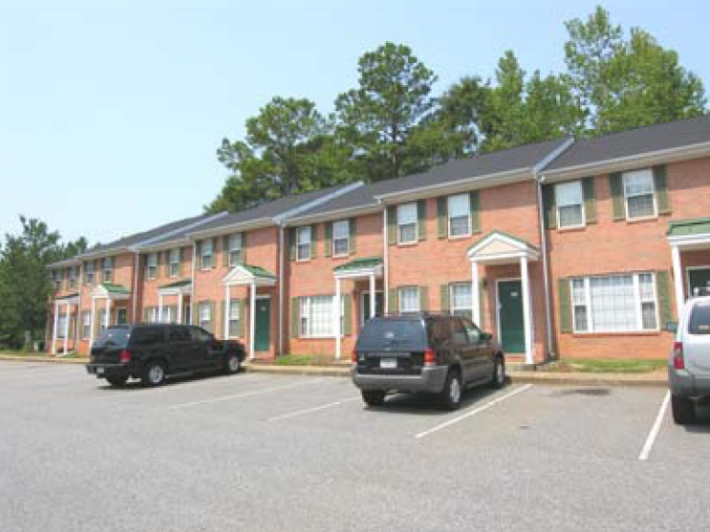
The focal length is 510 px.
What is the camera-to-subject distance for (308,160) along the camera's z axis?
42.2 m

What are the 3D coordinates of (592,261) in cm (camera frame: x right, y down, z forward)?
(715, -14, 1534)

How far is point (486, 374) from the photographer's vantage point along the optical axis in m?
11.3

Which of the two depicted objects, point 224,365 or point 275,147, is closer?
point 224,365

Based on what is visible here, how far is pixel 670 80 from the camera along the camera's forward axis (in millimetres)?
28860

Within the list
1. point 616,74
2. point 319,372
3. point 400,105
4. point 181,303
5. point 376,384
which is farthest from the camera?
point 400,105

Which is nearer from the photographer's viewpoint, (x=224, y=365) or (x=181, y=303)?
(x=224, y=365)

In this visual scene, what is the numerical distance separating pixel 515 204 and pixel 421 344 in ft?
29.9

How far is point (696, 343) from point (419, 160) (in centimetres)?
3169

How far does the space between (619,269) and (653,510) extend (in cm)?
1187

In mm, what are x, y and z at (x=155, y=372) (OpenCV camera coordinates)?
(-5925, 3175, 15156)

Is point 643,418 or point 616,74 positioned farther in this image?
point 616,74

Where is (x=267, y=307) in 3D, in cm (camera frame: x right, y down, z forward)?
(-389, 182, 2258)

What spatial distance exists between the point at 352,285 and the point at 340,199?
5.25 meters

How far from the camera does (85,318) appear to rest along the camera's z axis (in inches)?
1291

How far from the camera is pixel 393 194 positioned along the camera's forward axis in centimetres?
1866

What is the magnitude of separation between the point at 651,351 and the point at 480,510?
1203 centimetres

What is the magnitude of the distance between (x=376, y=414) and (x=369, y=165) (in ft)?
102

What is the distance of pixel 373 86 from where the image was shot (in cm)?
4194

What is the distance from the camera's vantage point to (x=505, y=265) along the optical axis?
54.4 ft

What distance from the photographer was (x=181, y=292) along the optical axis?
2636 centimetres

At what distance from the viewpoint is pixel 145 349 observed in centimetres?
1504

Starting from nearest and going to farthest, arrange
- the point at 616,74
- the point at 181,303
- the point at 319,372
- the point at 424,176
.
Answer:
the point at 319,372
the point at 424,176
the point at 181,303
the point at 616,74
